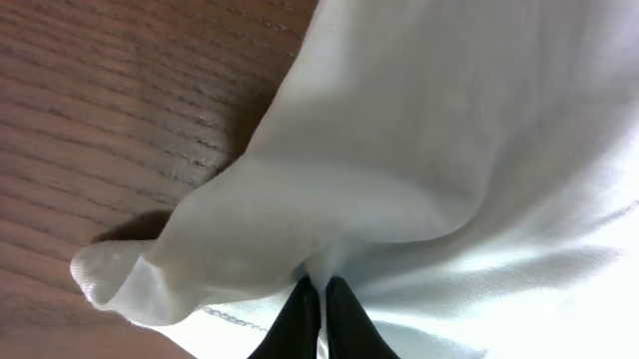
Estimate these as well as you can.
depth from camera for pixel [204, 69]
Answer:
Measured from the camera, pixel [204, 69] is 7.8 cm away.
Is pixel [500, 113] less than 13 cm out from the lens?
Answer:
yes
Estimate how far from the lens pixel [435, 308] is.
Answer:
The scene depth at pixel [435, 308] is 9.3 cm.
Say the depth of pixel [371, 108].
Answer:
In camera coordinates, pixel [371, 108] has a depth of 7.8 cm.
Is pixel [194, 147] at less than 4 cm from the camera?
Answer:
no
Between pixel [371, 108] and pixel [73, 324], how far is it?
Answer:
In the real scene, pixel [73, 324] and pixel [371, 108] are separated by 11.3 cm, point to point.
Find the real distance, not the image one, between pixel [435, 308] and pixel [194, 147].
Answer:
The actual distance between pixel [435, 308] and pixel [194, 147] is close to 8.1 cm.
